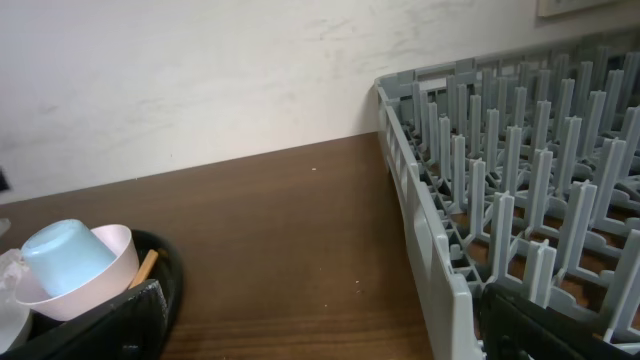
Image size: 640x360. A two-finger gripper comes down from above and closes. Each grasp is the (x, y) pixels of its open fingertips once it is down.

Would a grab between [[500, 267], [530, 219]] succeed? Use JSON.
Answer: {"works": false, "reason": "slips"}

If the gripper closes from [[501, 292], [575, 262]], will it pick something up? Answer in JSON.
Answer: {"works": true}

